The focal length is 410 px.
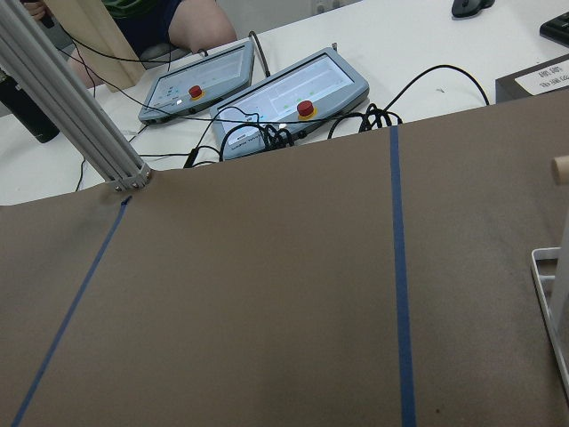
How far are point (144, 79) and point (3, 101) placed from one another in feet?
1.248

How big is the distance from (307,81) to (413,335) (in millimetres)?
610

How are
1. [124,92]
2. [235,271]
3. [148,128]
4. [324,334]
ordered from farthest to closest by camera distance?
[124,92]
[148,128]
[235,271]
[324,334]

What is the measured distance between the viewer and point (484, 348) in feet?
1.021

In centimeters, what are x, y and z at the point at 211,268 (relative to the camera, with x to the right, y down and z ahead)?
(-8.5, 6.4, 47.1)

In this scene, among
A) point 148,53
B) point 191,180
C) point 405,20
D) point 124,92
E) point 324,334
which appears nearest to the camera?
point 324,334

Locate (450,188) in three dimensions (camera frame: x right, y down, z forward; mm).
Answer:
(170, -25, 425)

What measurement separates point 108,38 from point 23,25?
799 millimetres

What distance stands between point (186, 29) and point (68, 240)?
3.099 ft

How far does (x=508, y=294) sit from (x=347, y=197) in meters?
0.193

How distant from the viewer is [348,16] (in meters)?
1.027

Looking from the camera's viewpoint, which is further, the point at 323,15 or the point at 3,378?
the point at 323,15

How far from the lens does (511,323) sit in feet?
1.037

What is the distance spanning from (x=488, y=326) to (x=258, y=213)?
0.279m

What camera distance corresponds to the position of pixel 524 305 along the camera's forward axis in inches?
12.67

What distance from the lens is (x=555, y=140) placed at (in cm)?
41.7

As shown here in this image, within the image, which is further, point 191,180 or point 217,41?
point 217,41

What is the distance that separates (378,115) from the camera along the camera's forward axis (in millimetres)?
611

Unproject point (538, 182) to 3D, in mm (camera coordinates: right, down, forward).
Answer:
(241, -28, 391)

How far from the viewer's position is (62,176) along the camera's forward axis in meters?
1.013

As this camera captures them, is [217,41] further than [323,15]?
Yes

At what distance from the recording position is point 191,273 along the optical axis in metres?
0.475

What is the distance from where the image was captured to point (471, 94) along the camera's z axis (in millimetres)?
668
